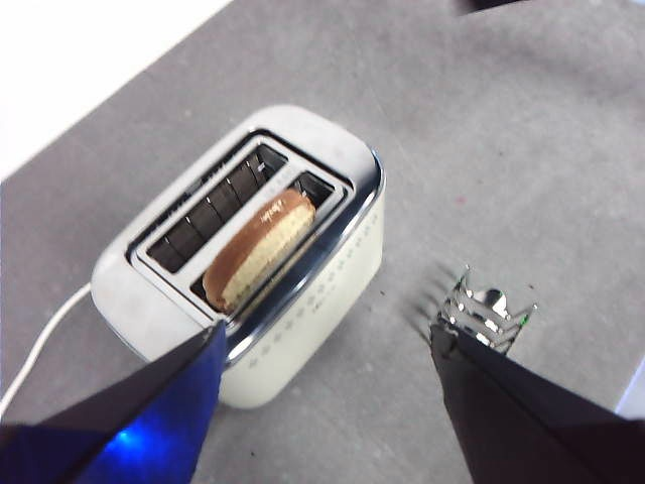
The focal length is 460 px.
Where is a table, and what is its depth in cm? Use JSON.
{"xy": [524, 151], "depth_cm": 60.0}
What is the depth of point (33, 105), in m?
0.63
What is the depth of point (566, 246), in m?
0.53
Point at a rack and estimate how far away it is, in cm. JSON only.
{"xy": [485, 314], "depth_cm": 50.3}
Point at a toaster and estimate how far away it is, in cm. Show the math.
Location: (301, 332)
Edges: (169, 348), (353, 135)
Size in pixels = sqrt((353 - 169)^2 + (348 - 135)^2) = 281 px
Actual size ≈ 23.2 cm
Depth = focal length * actual size / size in pixels = 460 * 23.2 / 281 = 38.0 cm
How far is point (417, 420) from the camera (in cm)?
46.4
